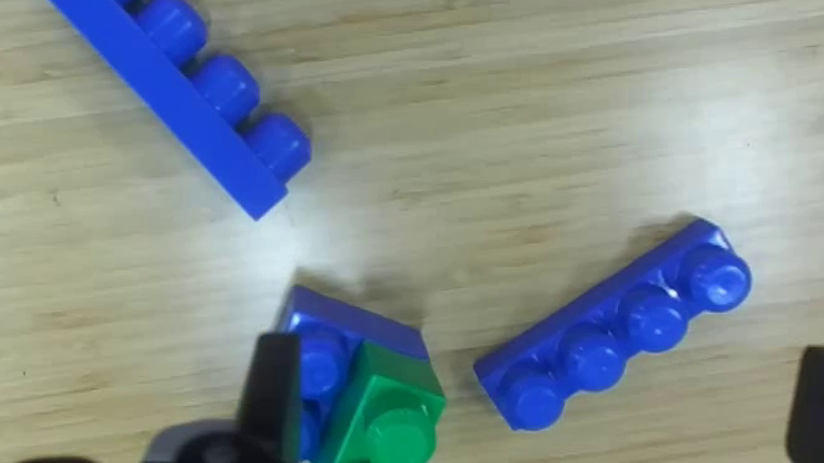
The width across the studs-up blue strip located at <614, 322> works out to 3.6 cm.
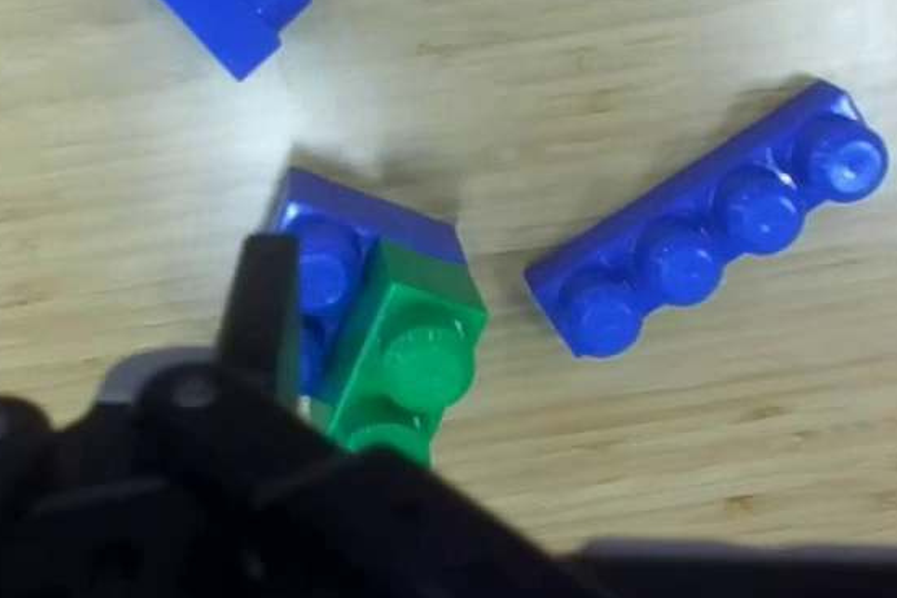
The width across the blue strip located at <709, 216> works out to 3.5 cm.
